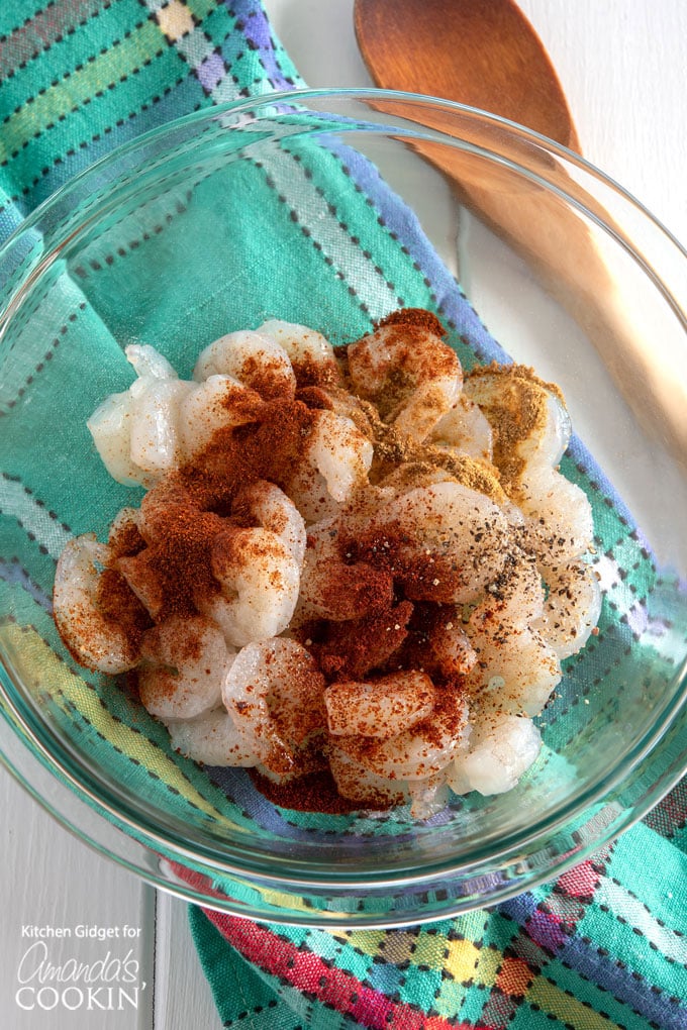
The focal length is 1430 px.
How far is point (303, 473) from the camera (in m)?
0.446
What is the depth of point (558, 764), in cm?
46.6
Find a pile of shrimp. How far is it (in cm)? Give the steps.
Position in the image: (337, 560)
Edge pixels: (103, 461), (593, 630)
Span in pixels = √((593 - 103)² + (630 - 461)²) = 518 px
Physical span ≈ 16.0 cm
Depth = focal length · physical span / span in pixels = 1430 · 16.0 / 518 = 44.2 cm
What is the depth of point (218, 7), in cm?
51.3
